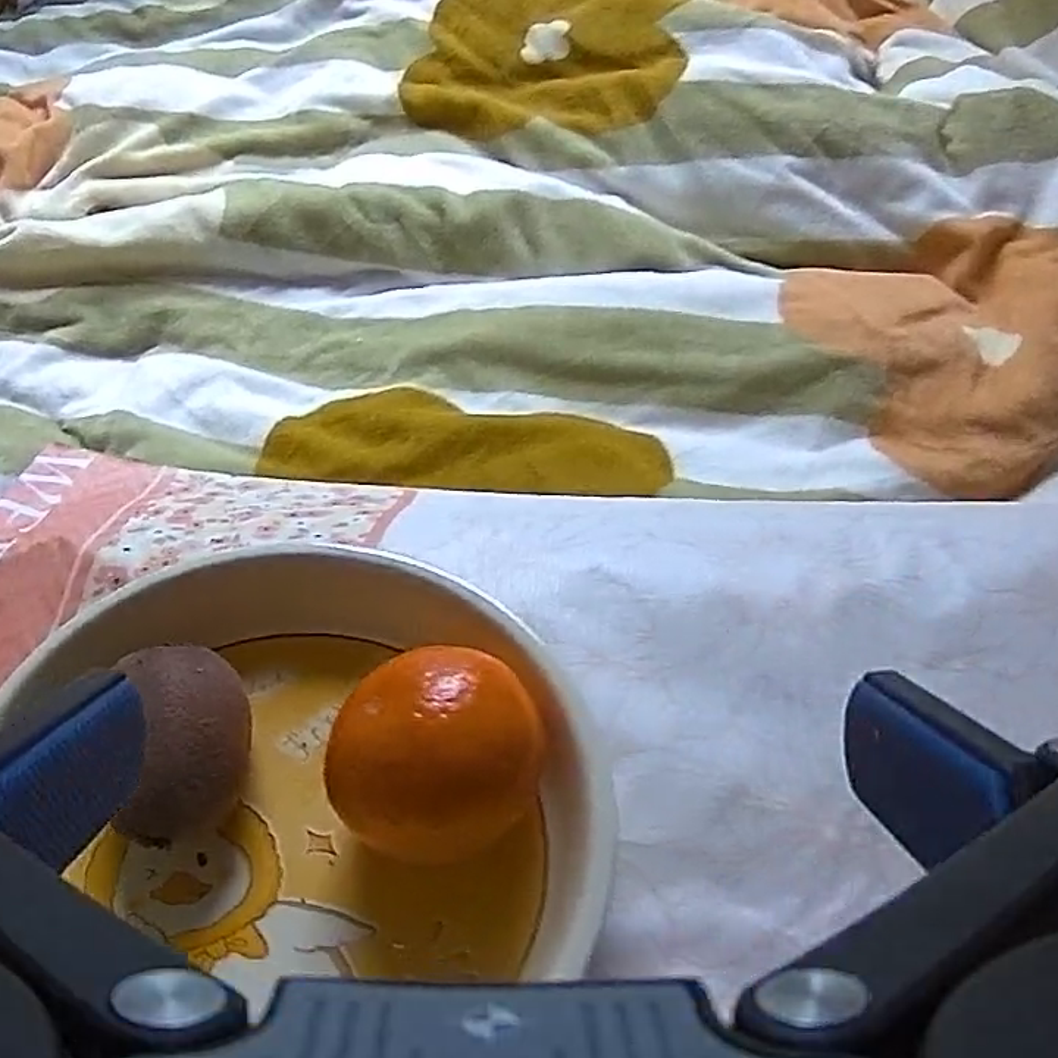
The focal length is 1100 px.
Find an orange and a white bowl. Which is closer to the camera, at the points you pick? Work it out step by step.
Orange: at (434, 761), depth ~ 27.0 cm
White bowl: at (262, 588), depth ~ 34.9 cm
Compare the depths: 27.0 < 34.9
Closer to the camera: orange
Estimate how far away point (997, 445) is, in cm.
60.8
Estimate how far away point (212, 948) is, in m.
0.28
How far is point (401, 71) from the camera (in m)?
0.96
